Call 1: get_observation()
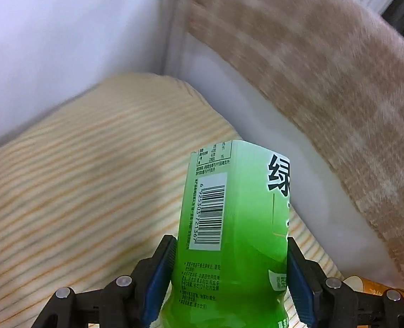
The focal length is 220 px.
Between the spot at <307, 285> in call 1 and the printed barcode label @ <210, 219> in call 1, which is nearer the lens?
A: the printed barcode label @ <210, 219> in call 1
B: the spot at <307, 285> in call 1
B
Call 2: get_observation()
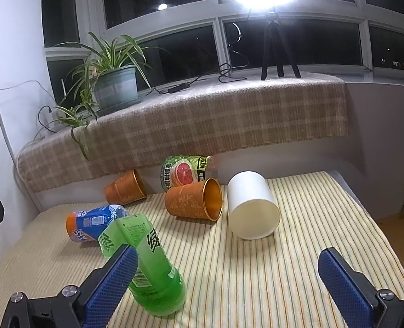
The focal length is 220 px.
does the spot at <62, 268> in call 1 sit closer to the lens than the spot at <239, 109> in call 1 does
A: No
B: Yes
B
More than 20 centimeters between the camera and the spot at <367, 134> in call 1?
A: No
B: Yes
A
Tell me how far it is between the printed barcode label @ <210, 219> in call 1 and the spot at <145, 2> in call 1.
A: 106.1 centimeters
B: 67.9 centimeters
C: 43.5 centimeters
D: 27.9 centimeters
D
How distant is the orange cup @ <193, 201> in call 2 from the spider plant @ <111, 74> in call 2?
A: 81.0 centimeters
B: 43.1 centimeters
B
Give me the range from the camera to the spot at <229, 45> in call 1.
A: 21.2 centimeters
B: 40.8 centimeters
A
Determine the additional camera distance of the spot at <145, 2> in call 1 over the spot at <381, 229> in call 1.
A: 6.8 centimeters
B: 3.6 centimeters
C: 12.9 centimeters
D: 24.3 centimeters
A
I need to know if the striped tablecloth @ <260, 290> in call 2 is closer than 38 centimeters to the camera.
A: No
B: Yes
B
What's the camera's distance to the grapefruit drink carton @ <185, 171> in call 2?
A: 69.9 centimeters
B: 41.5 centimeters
B
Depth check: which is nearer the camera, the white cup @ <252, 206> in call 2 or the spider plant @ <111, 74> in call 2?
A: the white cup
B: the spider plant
A
